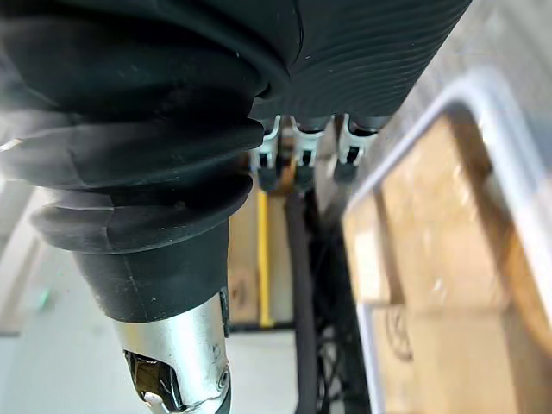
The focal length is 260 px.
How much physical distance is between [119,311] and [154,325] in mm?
10

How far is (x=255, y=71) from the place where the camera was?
5.8 centimetres

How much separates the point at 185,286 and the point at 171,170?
0.035 m

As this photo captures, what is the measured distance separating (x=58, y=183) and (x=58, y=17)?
28 millimetres

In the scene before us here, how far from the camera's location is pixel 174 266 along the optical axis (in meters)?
0.067

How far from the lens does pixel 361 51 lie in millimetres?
62

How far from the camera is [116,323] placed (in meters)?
0.076

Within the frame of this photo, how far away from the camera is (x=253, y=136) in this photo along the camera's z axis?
0.065 m

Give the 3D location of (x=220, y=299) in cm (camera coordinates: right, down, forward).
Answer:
(-1.6, 2.7, 8.6)

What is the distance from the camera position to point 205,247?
7.1cm

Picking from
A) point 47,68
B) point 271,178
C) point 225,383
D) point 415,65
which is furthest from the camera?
point 271,178

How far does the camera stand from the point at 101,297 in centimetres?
7.0

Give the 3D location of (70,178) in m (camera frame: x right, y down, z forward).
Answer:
(-0.038, -0.007, 0.049)

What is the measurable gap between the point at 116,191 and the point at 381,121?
0.096 m

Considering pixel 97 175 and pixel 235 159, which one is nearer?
pixel 97 175

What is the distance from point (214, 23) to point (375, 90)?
0.166 ft

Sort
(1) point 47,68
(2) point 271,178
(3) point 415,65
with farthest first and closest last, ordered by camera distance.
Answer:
(2) point 271,178
(3) point 415,65
(1) point 47,68

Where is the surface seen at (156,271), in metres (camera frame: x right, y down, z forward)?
(-0.029, 0.014, 0.066)

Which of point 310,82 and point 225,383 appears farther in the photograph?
point 225,383

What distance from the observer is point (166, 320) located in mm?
74

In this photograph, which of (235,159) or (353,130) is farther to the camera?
(353,130)

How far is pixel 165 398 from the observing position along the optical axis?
0.264 feet
